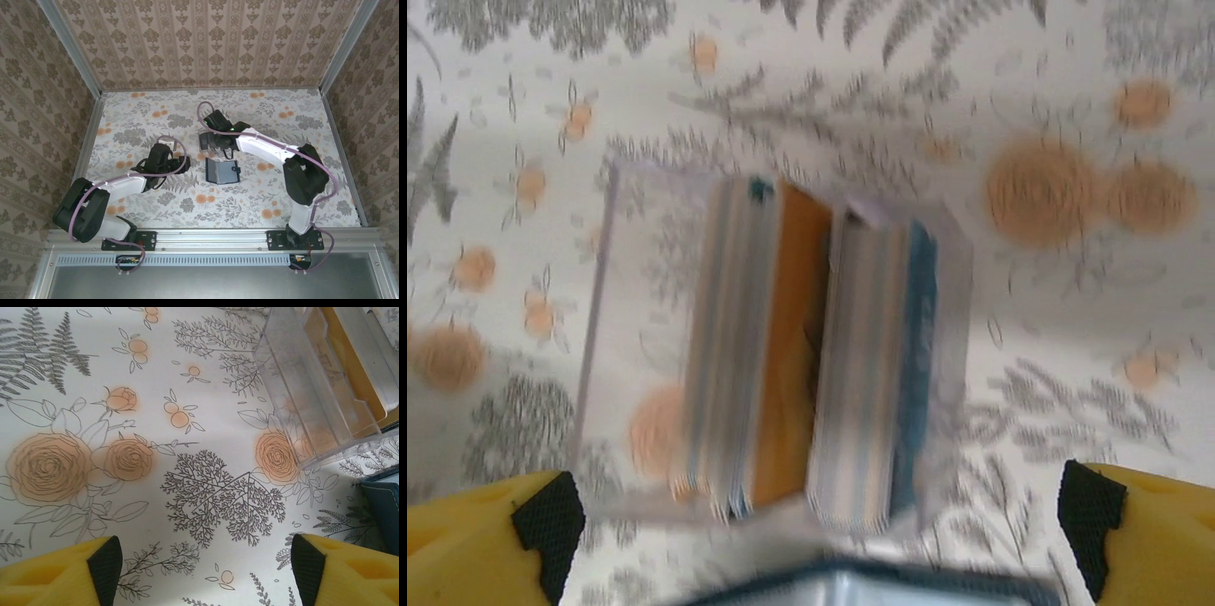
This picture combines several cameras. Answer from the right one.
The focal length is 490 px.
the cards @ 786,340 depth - 13.5 centimeters
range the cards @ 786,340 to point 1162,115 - 18.1 centimeters
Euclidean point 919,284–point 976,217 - 6.9 centimeters
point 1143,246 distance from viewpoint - 19.0 centimeters
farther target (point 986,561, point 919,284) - Point 986,561
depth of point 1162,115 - 19.5 centimeters
